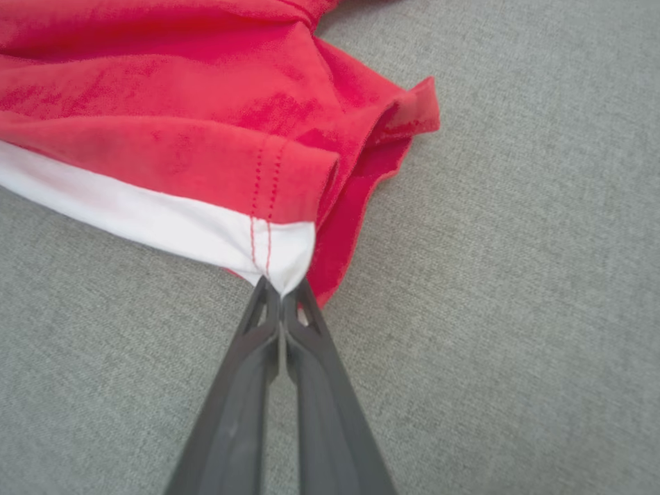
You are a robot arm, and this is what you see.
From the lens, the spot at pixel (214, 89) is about 13 cm away.
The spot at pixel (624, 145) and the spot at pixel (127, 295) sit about 21 cm from each other.
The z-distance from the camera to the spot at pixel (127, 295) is 12 cm.
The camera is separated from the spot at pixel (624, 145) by 15 cm.
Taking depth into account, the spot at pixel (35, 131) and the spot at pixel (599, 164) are 22 cm apart.
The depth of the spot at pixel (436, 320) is 12 cm.
